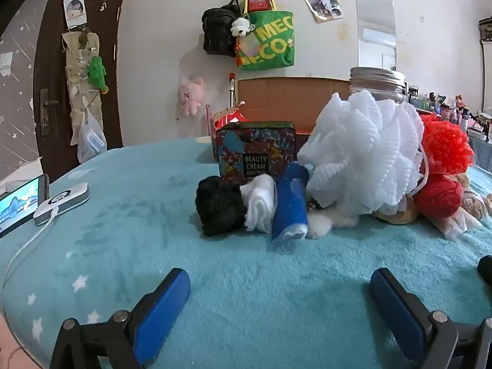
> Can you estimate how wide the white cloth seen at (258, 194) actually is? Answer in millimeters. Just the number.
21
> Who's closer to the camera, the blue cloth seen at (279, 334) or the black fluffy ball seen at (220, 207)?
blue cloth
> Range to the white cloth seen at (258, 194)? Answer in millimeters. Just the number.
145
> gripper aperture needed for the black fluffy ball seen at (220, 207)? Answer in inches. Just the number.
1.3
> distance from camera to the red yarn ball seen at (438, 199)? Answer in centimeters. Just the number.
13.5
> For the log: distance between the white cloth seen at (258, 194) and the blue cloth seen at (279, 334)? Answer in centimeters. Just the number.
8.9
